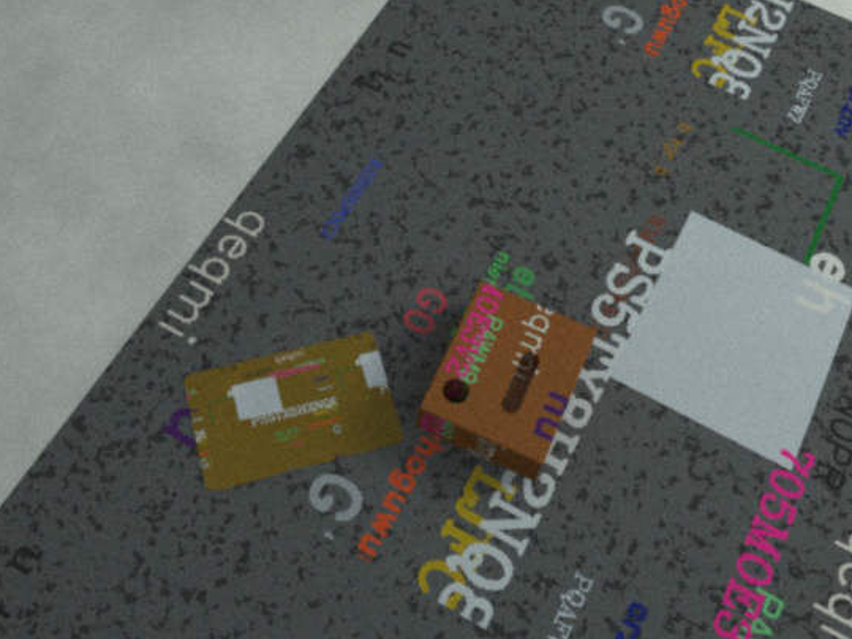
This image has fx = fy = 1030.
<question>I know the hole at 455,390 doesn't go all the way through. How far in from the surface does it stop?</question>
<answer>2.2 cm</answer>
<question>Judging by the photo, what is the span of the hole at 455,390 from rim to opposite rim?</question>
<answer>1.1 cm</answer>
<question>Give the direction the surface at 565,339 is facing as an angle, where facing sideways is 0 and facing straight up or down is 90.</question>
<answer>90 deg</answer>
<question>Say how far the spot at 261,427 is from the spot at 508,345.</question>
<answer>11.2 cm</answer>
